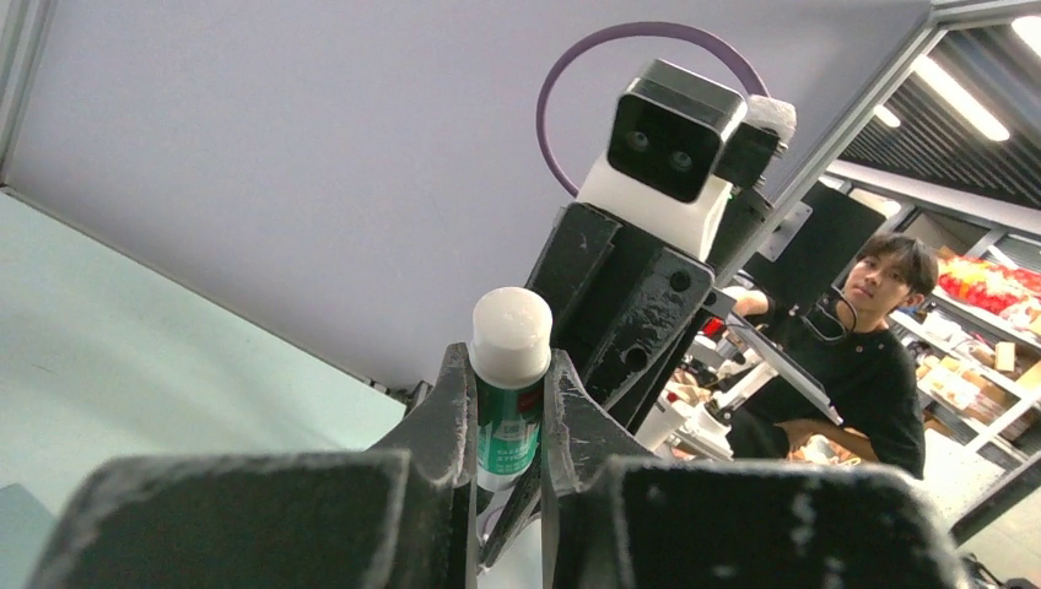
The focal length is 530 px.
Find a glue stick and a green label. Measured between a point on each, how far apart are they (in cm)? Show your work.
Glue stick: at (511, 312), depth ≈ 12.3 cm
Green label: at (507, 408), depth ≈ 10.0 cm
Difference across the image ≈ 1.7 cm
Depth difference = 12.3 − 10.0 = 2.3 cm
Straight-line distance = √(difference across the image² + depth difference²) = √(1.7² + 2.3²) = 2.9 cm
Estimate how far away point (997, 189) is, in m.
3.79
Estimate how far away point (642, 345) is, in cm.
19.5
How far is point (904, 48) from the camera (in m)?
0.74
